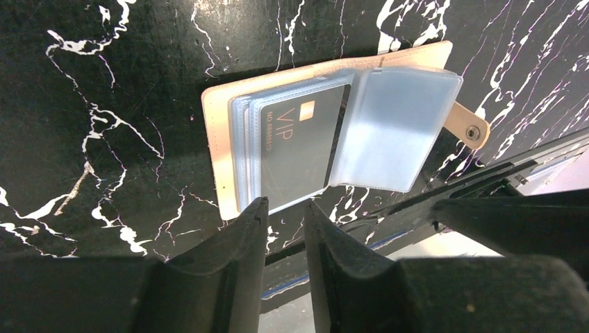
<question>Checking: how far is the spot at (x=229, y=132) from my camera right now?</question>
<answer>0.150 m</answer>
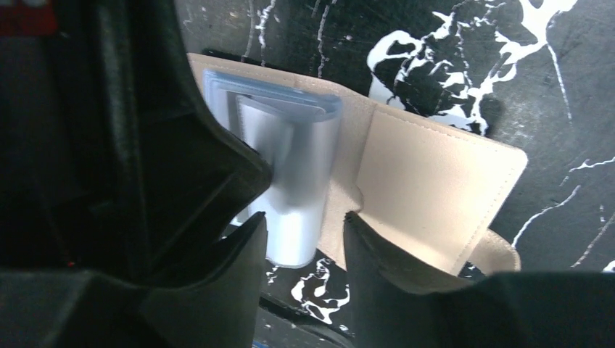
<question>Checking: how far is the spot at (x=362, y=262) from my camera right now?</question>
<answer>0.095 m</answer>
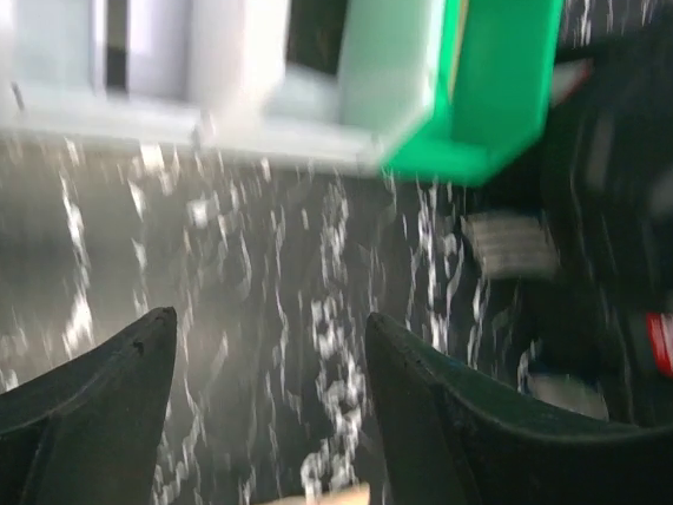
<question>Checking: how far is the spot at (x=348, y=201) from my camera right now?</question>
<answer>0.400 m</answer>
